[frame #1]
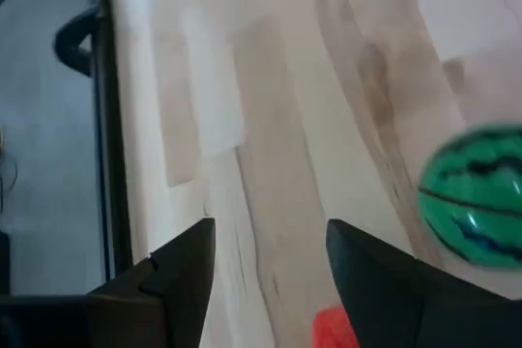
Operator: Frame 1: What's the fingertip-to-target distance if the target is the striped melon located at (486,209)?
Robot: 0.087 m
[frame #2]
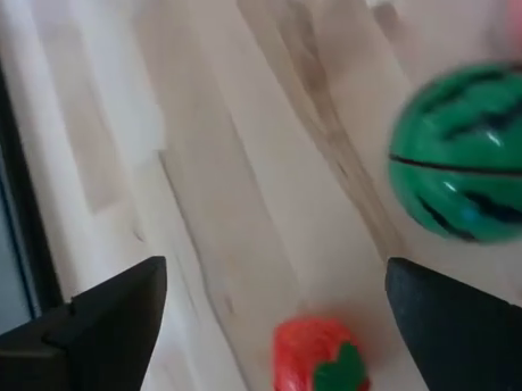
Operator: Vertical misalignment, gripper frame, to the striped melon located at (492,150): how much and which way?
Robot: 0.034 m up
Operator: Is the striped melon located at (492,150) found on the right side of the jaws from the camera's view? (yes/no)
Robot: Yes
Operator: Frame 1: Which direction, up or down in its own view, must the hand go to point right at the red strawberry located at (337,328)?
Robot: Down
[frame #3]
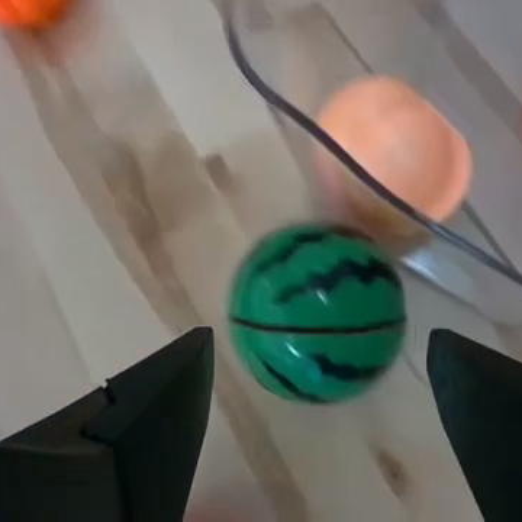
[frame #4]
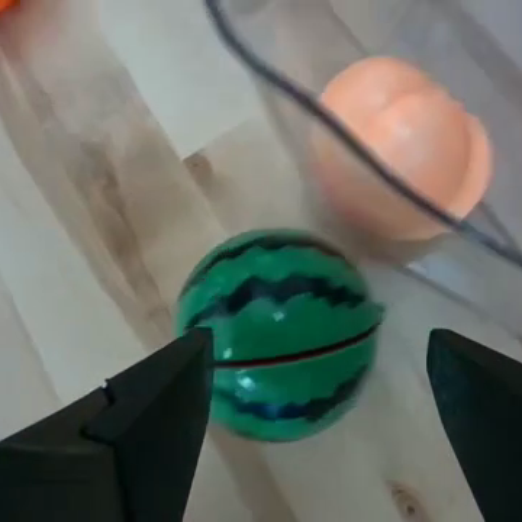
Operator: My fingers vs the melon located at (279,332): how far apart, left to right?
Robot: 0.010 m to the left
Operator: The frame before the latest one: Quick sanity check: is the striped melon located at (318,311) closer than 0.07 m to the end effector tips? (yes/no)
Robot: Yes
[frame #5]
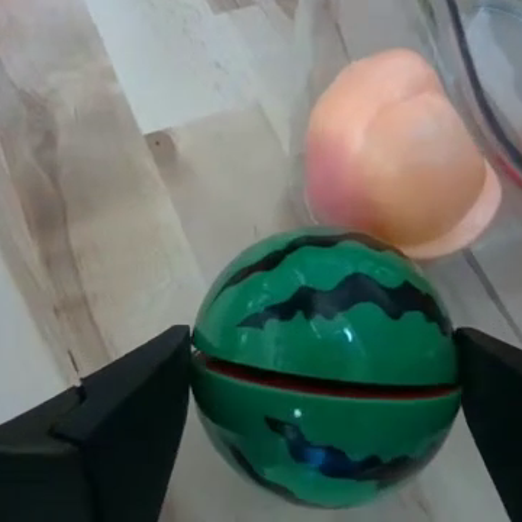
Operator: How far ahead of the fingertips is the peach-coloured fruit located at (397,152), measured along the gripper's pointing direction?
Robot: 0.025 m
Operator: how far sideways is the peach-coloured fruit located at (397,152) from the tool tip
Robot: 0.020 m to the right
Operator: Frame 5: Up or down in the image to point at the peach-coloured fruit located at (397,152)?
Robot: Up
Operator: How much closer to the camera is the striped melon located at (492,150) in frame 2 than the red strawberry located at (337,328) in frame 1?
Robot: 0.051 m
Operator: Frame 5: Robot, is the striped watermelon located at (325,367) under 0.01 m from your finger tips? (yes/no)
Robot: No
